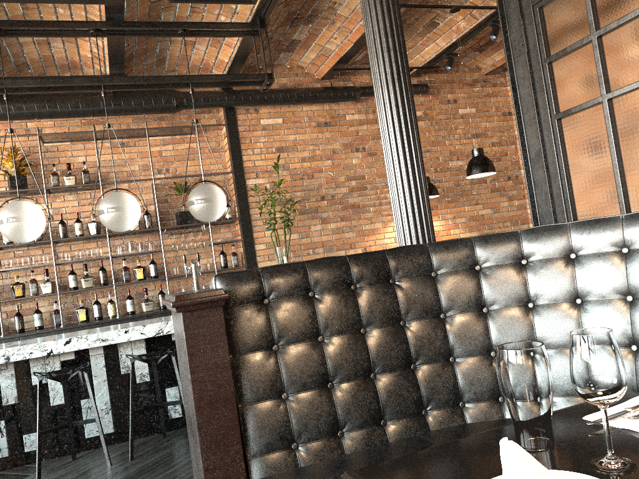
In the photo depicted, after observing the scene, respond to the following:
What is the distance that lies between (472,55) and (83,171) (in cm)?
524

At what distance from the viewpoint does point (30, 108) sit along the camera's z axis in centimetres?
567

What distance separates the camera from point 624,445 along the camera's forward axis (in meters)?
1.08

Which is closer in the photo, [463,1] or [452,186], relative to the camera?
[463,1]

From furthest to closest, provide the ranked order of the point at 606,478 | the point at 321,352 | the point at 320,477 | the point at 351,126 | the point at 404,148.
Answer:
1. the point at 351,126
2. the point at 404,148
3. the point at 321,352
4. the point at 320,477
5. the point at 606,478

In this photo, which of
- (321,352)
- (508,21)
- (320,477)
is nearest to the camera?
(320,477)

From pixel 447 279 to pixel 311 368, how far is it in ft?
2.21

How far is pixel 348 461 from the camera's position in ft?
6.20

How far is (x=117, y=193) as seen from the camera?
14.9 feet

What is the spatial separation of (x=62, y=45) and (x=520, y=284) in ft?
16.9

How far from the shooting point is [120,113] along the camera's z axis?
238 inches

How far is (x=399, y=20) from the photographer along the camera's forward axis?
2.87 m

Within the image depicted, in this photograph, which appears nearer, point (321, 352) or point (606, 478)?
point (606, 478)

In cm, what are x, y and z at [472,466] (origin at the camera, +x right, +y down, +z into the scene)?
(30, 44, 108)

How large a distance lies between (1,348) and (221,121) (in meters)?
3.86

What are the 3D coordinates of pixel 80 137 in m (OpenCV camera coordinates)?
(-2.74, -1.17, 6.33)

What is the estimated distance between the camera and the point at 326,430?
6.52 ft

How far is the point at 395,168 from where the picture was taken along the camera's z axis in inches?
112

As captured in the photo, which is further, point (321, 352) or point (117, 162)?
point (117, 162)

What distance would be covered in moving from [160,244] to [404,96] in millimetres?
4539

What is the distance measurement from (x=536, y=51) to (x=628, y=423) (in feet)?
7.63

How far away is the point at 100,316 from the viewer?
615cm

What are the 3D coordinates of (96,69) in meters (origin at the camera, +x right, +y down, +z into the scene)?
(-2.39, -1.82, 5.93)
